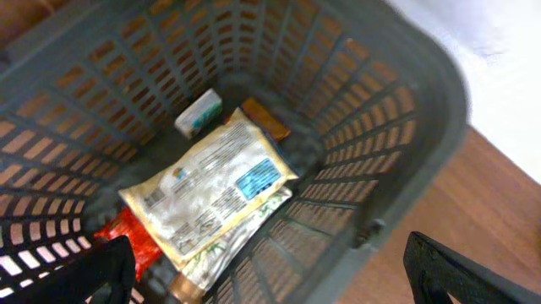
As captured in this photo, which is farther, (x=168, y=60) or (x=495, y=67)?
(x=495, y=67)

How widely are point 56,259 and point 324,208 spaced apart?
12.39 inches

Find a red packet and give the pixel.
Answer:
[135, 241]

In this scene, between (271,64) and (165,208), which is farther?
(271,64)

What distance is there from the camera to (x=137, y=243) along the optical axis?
1.224ft

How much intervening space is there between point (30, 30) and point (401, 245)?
1.850 ft

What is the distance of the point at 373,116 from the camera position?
1.019 ft

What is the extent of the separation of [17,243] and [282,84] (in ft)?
1.224

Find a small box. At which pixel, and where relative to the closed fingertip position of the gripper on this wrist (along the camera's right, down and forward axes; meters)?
(200,114), offset (-0.103, -0.090, 0.309)

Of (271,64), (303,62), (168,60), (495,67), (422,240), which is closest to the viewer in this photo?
(422,240)

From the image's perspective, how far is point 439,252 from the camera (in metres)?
0.078

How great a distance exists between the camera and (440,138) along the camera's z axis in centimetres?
21.5

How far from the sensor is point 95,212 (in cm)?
40.4

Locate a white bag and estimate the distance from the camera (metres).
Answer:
[211,198], 0.375 metres

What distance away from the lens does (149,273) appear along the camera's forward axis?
1.303 ft

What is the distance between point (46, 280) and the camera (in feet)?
0.214

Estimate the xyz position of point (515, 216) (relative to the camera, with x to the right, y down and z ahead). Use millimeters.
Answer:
(468, 123, 521)

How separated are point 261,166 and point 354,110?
0.146 meters

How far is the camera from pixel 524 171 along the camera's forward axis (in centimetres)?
54.2

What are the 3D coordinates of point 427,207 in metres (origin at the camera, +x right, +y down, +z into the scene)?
(0.289, 0.102, 0.507)
